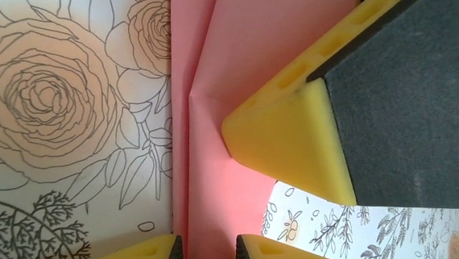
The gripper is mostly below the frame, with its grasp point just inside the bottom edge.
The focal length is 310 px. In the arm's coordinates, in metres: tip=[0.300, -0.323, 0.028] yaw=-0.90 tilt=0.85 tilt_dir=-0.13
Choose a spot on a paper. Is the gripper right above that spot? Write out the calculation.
Paper: pixel (266, 19)
Where the gripper would land: (191, 242)
Error right in the image ~ 0.023 m
Error up in the image ~ 0.075 m
Image right, in the arm's axes = (cos(yaw), sin(yaw)) = (cos(-0.90), sin(-0.90)) = (0.622, -0.783)
Image up, in the arm's axes = (-sin(yaw), cos(yaw)) = (0.783, 0.622)
Move = error right * image right + error up * image up = 0.023 * (0.622, -0.783) + 0.075 * (0.783, 0.622) = (0.073, 0.029) m
Target = tip + move = (0.300, -0.323) + (0.073, 0.029) = (0.373, -0.294) m
Length of the move = sqrt(0.073**2 + 0.029**2) = 0.079 m
Lined up (within 0.02 m)? 0.079 >= 0.02, so no
